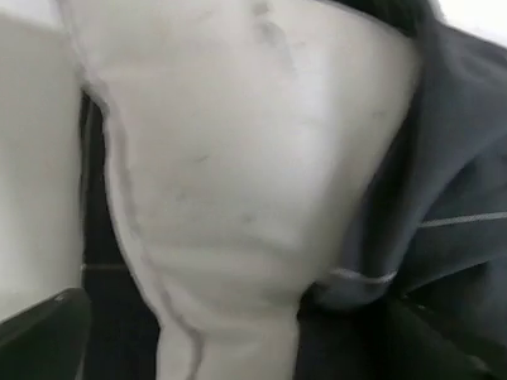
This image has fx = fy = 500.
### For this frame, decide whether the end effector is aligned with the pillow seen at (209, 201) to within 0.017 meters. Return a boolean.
false

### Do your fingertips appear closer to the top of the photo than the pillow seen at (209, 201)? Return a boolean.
false

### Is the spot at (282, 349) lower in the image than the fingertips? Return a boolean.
true

